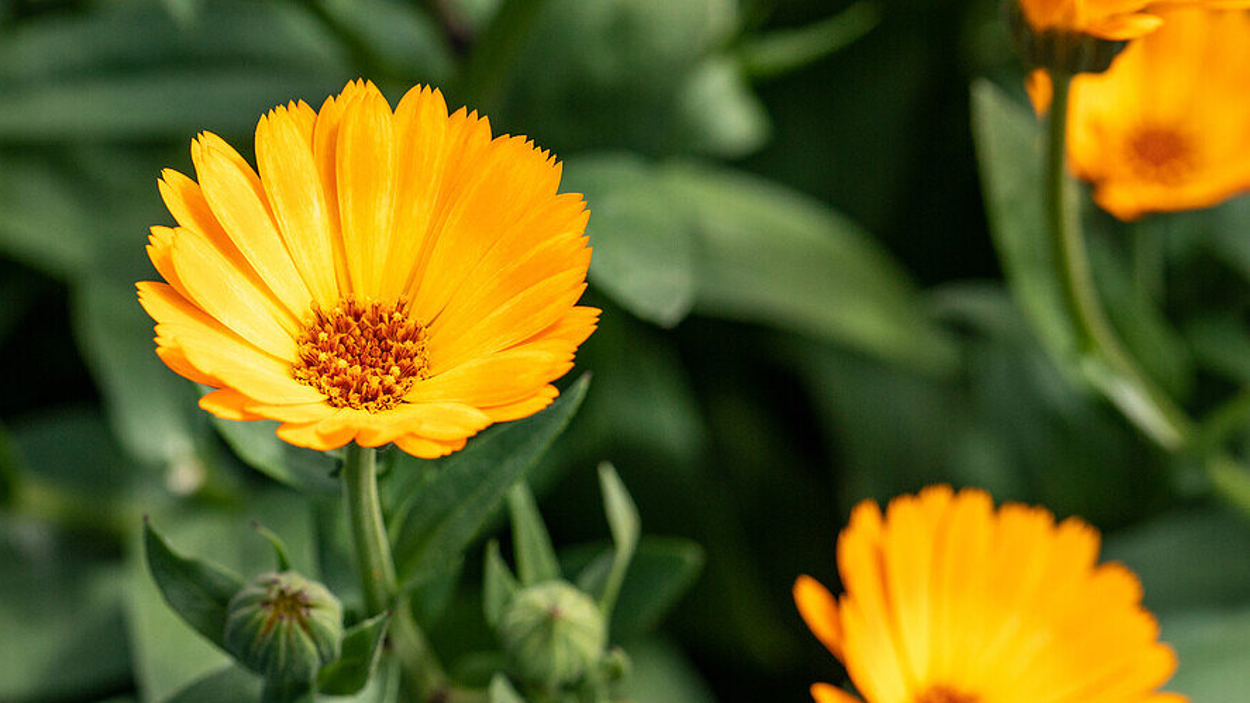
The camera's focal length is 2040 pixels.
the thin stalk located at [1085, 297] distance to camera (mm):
284
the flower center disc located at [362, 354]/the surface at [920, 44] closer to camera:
flower center disc located at [362, 354]
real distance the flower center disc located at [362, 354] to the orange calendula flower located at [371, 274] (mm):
10
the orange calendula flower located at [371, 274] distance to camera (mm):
230
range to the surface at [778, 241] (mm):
330
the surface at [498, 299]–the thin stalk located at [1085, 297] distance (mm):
107
